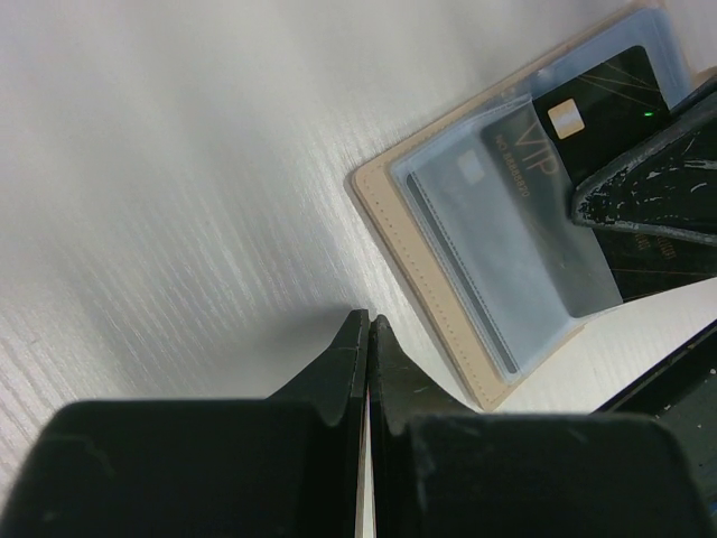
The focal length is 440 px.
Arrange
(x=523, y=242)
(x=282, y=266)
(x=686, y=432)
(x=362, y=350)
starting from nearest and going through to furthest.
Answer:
1. (x=362, y=350)
2. (x=282, y=266)
3. (x=523, y=242)
4. (x=686, y=432)

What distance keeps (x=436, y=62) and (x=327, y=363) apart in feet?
0.375

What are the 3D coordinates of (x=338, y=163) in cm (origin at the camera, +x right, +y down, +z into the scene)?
(-0.8, -3.5, 14.5)

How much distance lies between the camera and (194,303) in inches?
5.28

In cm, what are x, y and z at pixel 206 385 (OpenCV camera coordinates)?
(-5.0, 3.6, 13.7)

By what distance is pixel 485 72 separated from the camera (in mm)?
160

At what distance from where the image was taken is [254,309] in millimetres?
140

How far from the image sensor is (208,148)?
0.132 m

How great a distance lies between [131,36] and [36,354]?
3.69 inches

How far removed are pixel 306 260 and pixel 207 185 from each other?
3.8 cm

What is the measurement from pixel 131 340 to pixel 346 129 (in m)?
0.094

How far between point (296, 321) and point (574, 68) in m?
0.143

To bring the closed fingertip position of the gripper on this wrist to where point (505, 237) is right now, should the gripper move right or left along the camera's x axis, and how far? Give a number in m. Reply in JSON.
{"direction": "right", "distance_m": 0.052}

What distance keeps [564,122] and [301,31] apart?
0.097 metres

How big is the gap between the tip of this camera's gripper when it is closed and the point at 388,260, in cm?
2.4

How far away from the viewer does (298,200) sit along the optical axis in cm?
14.2

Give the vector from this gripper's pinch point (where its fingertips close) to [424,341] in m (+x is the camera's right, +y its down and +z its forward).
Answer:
(0.021, 0.007, 0.011)

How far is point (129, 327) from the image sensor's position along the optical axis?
0.129 meters

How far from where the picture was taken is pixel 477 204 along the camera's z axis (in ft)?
0.522

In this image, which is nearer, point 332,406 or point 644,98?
point 332,406

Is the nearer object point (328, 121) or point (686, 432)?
point (328, 121)

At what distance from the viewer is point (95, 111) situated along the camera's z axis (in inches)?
4.78

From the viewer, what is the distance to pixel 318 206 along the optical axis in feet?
0.473

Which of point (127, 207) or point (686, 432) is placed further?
point (686, 432)

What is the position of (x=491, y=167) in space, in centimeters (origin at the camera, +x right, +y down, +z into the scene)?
(4.6, -3.7, 15.9)

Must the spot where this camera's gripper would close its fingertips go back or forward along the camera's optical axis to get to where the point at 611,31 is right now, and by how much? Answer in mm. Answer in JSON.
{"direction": "forward", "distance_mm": 25}

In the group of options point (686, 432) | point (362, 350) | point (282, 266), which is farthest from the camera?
point (686, 432)
